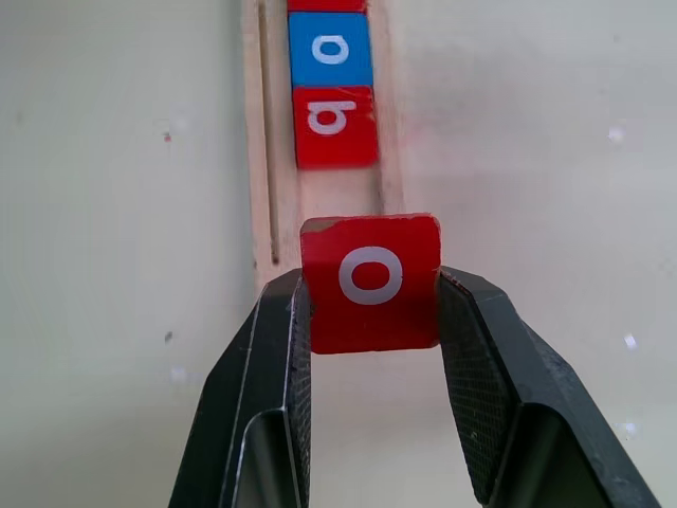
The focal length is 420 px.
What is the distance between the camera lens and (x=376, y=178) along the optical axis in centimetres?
16.3

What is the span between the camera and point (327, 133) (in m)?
0.159

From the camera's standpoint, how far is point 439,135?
0.170m

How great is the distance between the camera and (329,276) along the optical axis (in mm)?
96

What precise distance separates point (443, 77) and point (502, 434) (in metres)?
0.152

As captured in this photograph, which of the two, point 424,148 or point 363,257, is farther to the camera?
point 424,148

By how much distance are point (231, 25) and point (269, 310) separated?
14.0 centimetres

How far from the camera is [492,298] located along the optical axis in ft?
0.249

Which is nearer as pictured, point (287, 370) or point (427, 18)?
point (287, 370)

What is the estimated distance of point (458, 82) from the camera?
17.3cm

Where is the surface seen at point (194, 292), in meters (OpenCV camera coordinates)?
(-0.051, 0.014, 0.154)

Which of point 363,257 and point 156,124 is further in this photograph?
point 156,124

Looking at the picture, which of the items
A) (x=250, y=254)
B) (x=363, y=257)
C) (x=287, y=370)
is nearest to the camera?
(x=287, y=370)

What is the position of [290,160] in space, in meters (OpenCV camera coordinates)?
(-0.016, -0.036, 0.160)

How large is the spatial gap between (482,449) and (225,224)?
11.9 cm

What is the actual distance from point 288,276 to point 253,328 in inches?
1.00

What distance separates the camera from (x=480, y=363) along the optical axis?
6.8 centimetres

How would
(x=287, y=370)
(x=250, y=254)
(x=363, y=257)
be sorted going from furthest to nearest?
1. (x=250, y=254)
2. (x=363, y=257)
3. (x=287, y=370)

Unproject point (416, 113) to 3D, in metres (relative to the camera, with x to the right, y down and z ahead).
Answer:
(0.034, -0.057, 0.170)

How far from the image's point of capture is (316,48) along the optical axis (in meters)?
0.161

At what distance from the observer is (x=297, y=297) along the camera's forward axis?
0.277 feet

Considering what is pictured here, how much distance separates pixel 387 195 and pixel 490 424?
0.110 m
